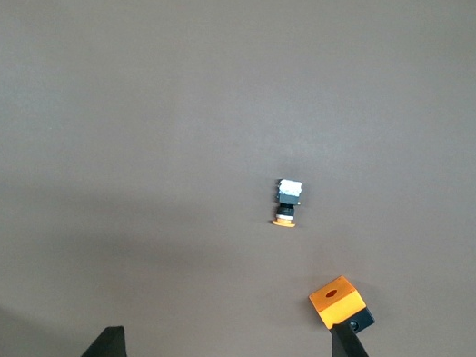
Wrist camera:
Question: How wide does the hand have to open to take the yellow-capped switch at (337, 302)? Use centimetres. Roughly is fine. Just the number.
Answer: 7

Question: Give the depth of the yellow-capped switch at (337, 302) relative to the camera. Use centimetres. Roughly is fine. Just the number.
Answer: 56

